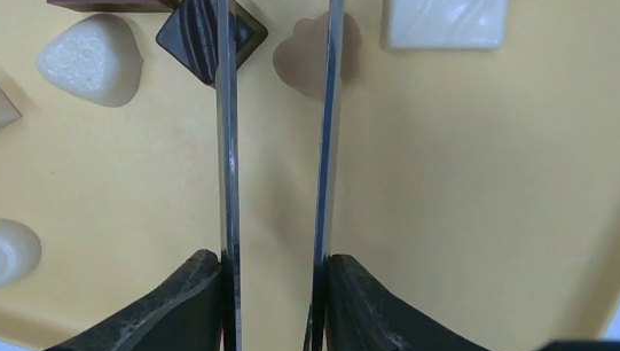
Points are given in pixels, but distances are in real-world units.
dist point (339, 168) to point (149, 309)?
approximately 9.6 cm
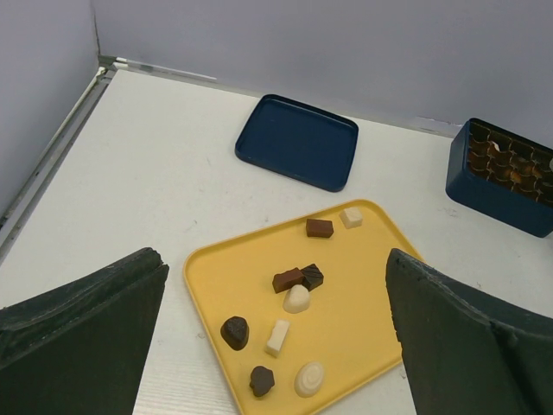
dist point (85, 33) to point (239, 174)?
approximately 36.1 cm
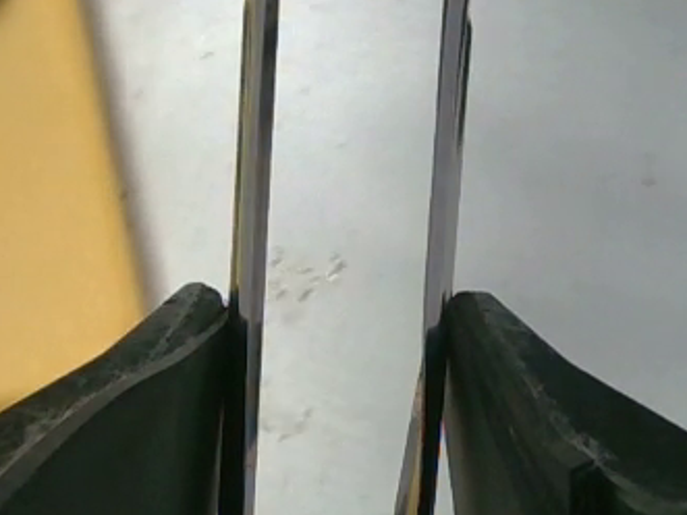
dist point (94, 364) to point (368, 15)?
approximately 22.0 cm
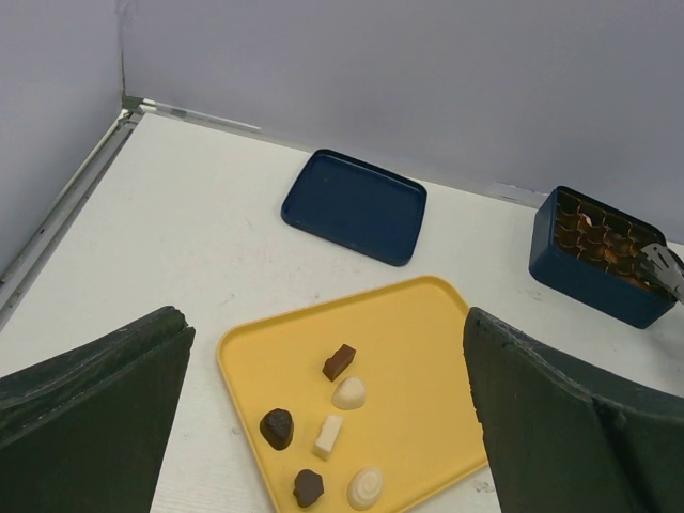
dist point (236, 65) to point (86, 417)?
approximately 66.7 cm
